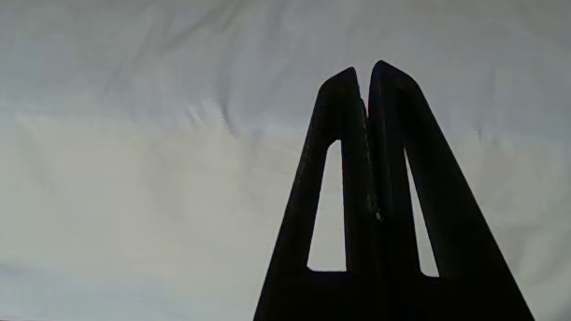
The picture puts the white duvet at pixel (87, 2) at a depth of 427 millimetres.
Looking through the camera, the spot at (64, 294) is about 526 millimetres away.
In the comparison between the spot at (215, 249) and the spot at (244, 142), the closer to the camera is the spot at (244, 142).
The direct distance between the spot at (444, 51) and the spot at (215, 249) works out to 212 millimetres.
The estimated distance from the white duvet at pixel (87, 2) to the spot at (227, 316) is 262 millimetres.
